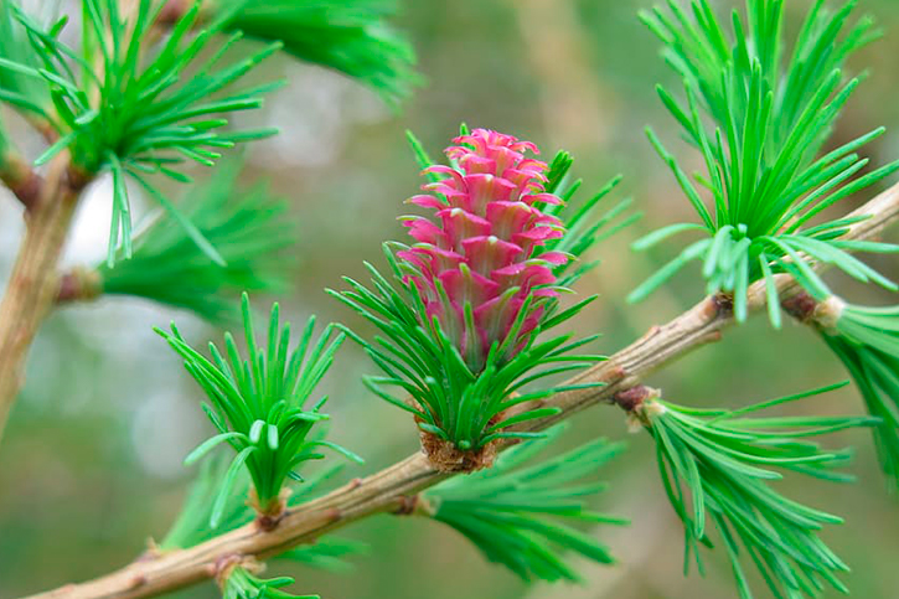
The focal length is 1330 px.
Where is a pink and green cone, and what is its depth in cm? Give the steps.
Location: (486, 246)
Edge pixels: (479, 370), (489, 132)
Size in the image = √((489 - 479)² + (370 - 132)²) = 238 px
Actual size ≈ 1.6 cm
Depth = focal length · actual size / size in the image = 1330 · 1.6 / 238 = 8.9 cm
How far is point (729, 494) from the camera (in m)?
0.10
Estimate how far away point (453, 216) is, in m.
0.09
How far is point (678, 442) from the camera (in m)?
0.10
